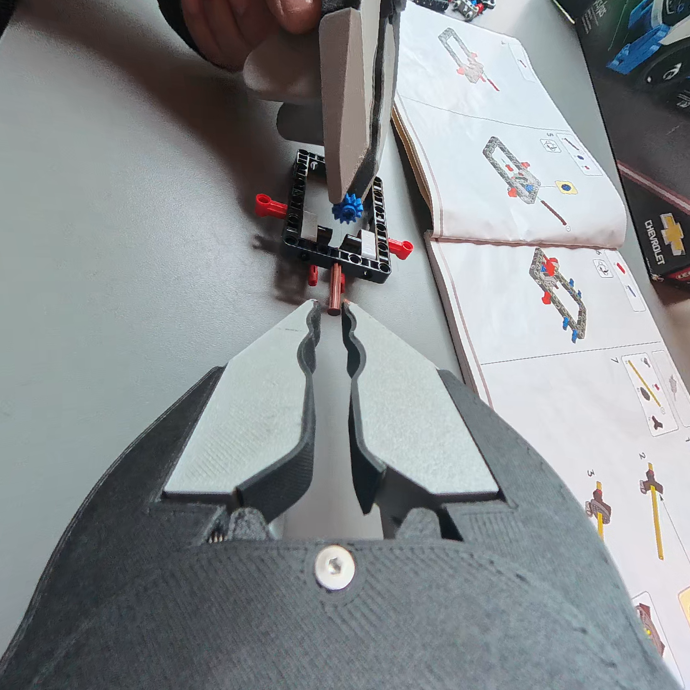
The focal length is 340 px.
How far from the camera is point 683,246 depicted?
0.28m

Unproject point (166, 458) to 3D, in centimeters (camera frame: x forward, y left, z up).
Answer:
(6.9, 3.7, -2.3)

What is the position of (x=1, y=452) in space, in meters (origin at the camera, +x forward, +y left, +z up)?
(0.115, 0.122, -0.038)

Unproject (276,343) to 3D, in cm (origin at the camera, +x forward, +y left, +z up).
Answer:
(10.5, 2.2, 0.1)

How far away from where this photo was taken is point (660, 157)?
312mm

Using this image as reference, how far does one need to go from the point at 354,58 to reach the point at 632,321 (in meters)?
0.27

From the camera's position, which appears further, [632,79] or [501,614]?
[632,79]

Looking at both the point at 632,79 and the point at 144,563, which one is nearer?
the point at 144,563

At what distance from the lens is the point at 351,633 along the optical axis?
45mm

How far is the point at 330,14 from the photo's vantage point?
0.390 feet

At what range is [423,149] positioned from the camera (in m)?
0.23

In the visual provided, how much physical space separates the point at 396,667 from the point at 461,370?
0.17 meters

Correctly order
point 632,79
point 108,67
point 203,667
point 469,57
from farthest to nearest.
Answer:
1. point 632,79
2. point 469,57
3. point 108,67
4. point 203,667

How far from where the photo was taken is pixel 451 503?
65 millimetres

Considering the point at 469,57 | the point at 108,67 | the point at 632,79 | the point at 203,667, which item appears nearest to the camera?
the point at 203,667

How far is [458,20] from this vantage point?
327mm

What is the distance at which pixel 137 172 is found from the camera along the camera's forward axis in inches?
6.48

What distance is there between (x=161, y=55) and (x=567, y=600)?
0.954 feet

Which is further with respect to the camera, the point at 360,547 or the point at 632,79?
the point at 632,79

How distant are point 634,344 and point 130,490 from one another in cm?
31.9

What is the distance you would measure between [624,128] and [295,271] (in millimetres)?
395

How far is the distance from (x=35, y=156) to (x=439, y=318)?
0.726ft

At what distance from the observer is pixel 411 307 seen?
20.0 cm
